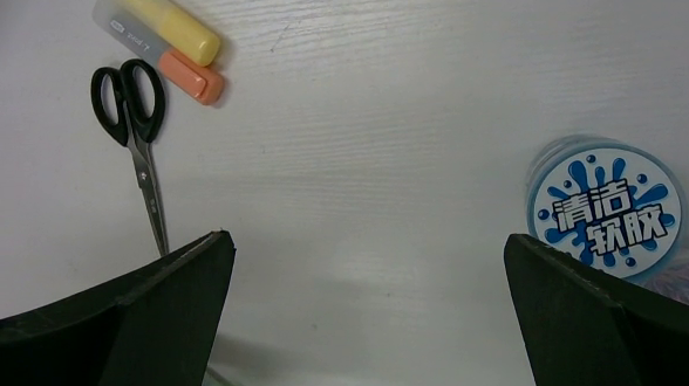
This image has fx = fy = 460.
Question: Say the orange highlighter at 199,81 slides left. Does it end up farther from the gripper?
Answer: Yep.

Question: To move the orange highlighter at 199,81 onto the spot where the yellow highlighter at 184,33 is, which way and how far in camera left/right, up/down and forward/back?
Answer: 10 millimeters left, 32 millimeters up, 2 millimeters back.

